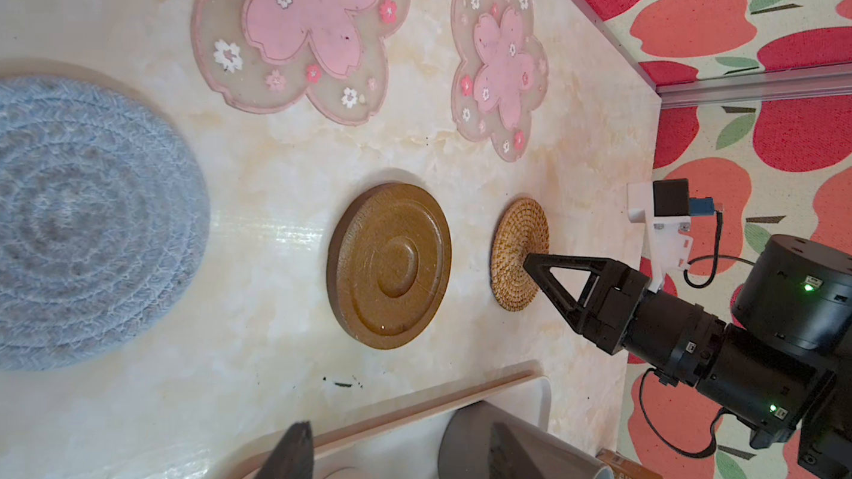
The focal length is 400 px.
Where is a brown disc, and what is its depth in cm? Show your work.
Location: (390, 247)
Opposite edges: (384, 348), (394, 183)
Size in pixels = sqrt((394 - 384)^2 + (348 - 183)^2) = 165 px
Actual size ≈ 10.7 cm
Depth = focal length * actual size / size in pixels = 400 * 10.7 / 165 = 25.9 cm
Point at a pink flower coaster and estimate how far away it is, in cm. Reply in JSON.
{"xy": [501, 73], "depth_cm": 36.0}
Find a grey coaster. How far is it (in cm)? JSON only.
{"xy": [35, 208], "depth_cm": 15.3}
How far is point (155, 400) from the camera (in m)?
0.193
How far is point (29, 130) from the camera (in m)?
0.150
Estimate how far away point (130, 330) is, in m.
0.179
